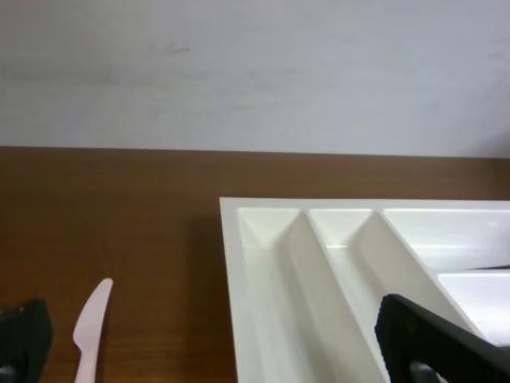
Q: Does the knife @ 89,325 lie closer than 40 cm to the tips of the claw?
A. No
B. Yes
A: B
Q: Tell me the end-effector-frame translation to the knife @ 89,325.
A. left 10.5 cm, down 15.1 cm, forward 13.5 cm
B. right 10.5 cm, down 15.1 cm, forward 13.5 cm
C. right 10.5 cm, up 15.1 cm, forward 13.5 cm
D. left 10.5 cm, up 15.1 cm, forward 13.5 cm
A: A
